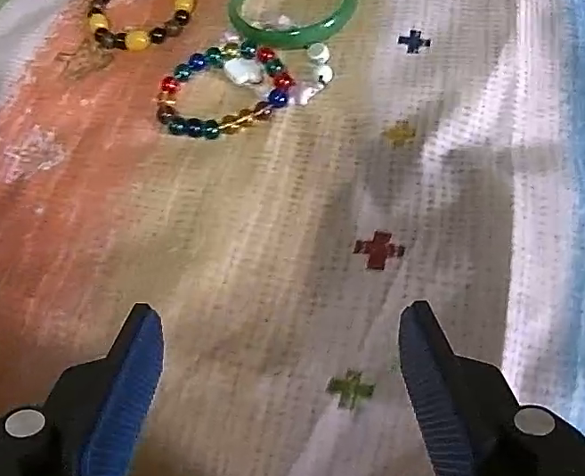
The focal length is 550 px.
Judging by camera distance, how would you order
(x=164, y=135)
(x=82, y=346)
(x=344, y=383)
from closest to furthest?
(x=344, y=383) < (x=82, y=346) < (x=164, y=135)

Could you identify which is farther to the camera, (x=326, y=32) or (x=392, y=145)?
(x=326, y=32)

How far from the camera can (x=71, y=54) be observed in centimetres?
30.5

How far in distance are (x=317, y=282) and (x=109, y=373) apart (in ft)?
0.450

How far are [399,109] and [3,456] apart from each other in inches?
8.80

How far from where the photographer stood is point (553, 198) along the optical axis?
21.6 cm

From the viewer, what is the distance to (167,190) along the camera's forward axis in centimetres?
25.0

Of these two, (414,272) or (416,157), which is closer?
(414,272)

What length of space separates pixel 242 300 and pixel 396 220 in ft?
0.233

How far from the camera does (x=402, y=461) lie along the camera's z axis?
17.7 cm

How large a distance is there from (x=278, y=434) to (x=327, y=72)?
17.1 cm

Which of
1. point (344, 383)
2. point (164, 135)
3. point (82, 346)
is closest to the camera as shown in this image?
point (344, 383)

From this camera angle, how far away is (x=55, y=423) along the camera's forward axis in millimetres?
74

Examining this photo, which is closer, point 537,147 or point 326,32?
point 537,147

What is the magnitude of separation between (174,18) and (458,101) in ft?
0.565

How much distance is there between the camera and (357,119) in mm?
251

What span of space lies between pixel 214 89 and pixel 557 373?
0.209 m

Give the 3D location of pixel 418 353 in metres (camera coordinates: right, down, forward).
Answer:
(0.025, 0.023, 0.105)

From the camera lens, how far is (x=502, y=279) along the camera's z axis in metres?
0.203

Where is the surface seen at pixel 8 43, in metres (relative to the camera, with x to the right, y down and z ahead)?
(-0.196, -0.130, 0.322)

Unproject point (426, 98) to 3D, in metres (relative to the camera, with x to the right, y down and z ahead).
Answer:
(0.063, -0.065, 0.247)

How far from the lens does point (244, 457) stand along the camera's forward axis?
0.624 ft

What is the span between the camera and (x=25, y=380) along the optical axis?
21.8cm
